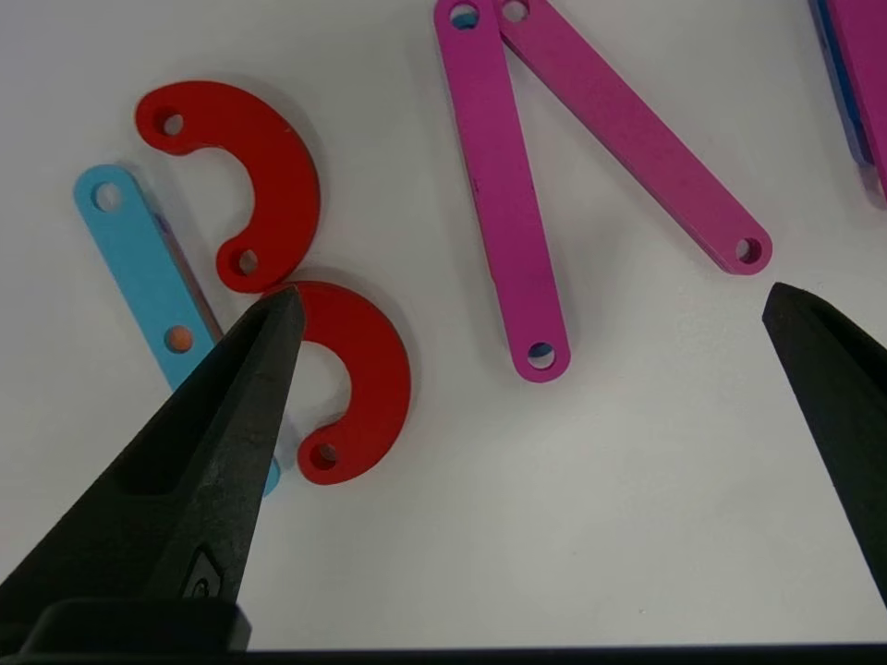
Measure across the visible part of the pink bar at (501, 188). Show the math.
True size ≈ 2.0 cm
Opposite edges: (473, 195), (532, 182)
Size in the image = √((532 − 473)² + (195 − 182)²) = 60 px
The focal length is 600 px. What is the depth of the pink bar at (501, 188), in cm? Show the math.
Depth = focal length × true size ÷ size in the image = 600 × 2.0 ÷ 60 = 20.0 cm
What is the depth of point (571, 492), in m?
0.218
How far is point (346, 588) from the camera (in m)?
0.219
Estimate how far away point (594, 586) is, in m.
0.222
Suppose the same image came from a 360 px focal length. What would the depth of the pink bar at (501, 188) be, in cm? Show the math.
Depth = focal length × true size ÷ size in the image = 360 × 2.0 ÷ 60 = 12.0 cm
